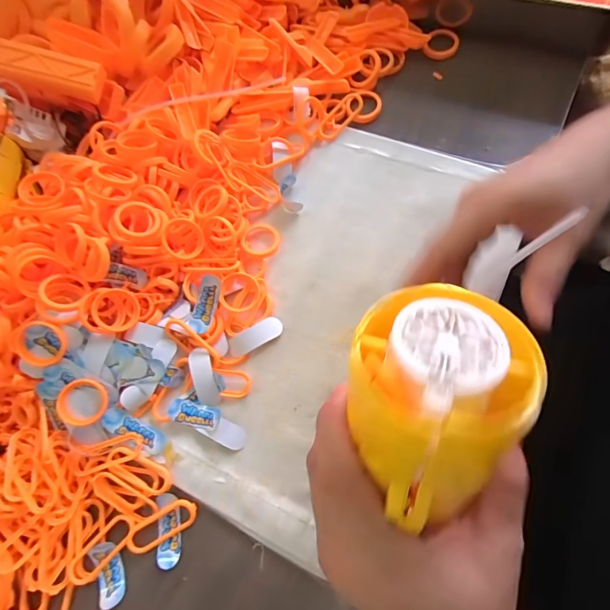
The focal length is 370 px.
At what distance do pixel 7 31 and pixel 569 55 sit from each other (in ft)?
1.779

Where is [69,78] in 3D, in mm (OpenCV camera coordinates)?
(-206, -198, 326)

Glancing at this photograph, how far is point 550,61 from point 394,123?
165mm

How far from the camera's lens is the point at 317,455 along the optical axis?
5.74 inches

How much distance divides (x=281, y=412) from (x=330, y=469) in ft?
0.508

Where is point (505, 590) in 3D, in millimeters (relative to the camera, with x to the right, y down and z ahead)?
(76, 109, 142)

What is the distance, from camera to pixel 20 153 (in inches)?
13.37

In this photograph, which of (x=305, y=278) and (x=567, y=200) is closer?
(x=567, y=200)

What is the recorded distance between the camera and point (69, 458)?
286 mm

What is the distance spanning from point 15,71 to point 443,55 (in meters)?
0.394

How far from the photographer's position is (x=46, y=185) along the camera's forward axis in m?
0.333

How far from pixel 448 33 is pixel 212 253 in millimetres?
324

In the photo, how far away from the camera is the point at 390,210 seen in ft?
1.064

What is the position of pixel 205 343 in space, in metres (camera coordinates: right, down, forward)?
(-0.080, 0.031, 0.301)

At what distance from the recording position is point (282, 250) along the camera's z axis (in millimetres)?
328

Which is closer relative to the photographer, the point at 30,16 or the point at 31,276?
the point at 31,276

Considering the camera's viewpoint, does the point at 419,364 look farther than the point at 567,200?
No

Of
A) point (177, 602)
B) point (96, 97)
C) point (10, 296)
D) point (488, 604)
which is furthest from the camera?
point (96, 97)

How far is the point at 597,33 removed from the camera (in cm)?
32.0

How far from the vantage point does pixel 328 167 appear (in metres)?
0.349

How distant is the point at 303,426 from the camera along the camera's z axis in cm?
28.5

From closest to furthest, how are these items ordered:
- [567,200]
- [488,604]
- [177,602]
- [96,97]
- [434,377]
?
1. [434,377]
2. [488,604]
3. [567,200]
4. [177,602]
5. [96,97]

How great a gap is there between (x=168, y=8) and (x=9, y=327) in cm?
34.7
